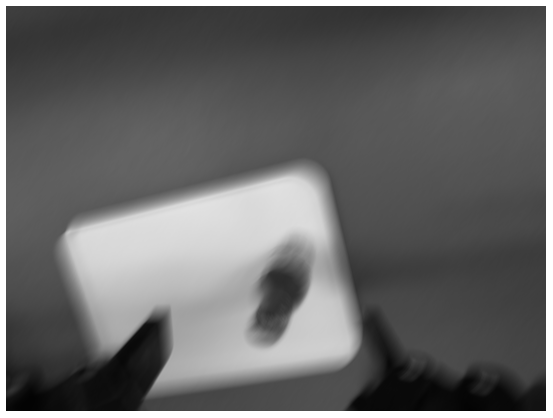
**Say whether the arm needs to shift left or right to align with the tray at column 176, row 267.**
Left.

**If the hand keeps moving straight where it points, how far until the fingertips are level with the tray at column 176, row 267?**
277 mm.

